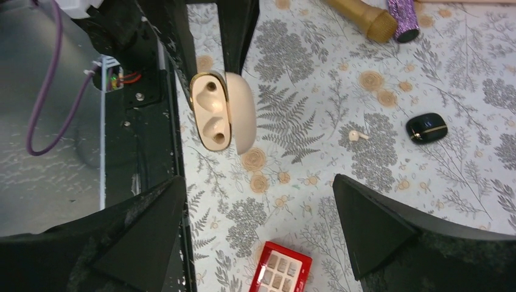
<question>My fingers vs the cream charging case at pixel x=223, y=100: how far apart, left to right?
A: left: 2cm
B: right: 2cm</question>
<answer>A</answer>
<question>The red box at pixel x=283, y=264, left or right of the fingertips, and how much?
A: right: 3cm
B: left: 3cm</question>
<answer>A</answer>
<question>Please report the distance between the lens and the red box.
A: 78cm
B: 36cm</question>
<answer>B</answer>
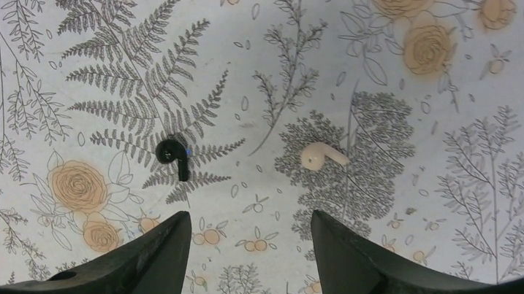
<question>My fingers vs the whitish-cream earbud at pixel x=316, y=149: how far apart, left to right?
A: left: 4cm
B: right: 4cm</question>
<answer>B</answer>
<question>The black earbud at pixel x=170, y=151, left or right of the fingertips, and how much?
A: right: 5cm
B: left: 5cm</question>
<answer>B</answer>
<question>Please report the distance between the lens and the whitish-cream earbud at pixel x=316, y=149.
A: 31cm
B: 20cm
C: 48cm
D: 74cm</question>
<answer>B</answer>
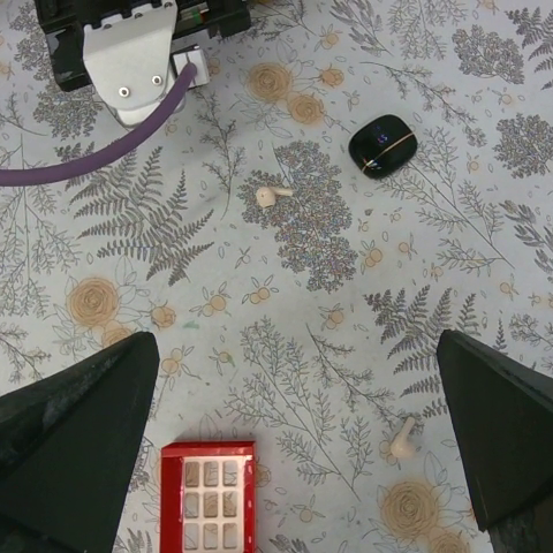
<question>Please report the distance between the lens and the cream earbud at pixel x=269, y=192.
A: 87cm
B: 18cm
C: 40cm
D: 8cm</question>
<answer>C</answer>
